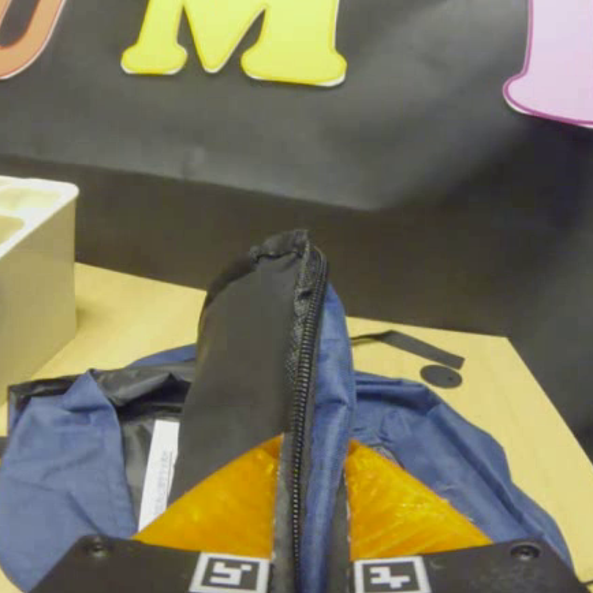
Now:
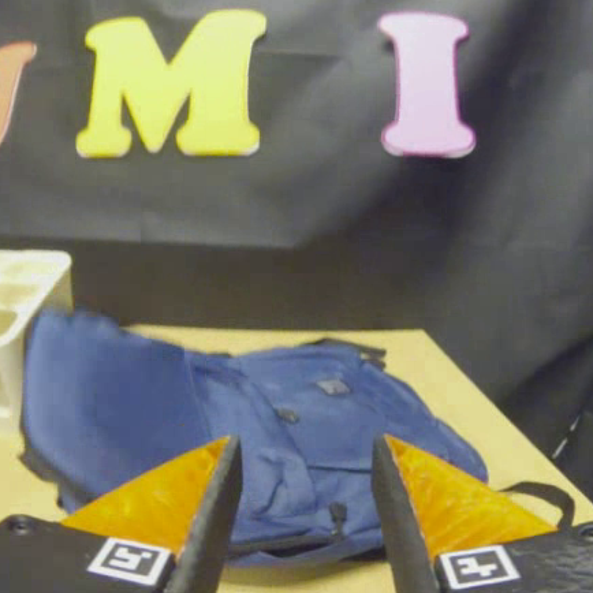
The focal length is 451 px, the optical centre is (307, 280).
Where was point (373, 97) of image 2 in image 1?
[497, 39]
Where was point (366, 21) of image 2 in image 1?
out of view
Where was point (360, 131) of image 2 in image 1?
[476, 78]
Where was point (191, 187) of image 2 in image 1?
[253, 121]
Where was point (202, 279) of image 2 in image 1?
[250, 237]
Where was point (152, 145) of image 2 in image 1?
[211, 65]
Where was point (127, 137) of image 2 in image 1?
[183, 54]
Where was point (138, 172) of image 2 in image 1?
[190, 97]
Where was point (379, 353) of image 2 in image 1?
[455, 360]
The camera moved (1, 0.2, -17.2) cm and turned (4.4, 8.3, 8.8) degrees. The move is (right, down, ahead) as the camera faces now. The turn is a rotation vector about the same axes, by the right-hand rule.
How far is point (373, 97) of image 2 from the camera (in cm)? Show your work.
In image 1: (497, 39)
Lens distortion: too large to triangulate
Depth: about 71.0 cm
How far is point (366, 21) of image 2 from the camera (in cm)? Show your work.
In image 1: out of view, so can't triangulate
Depth: about 68.8 cm
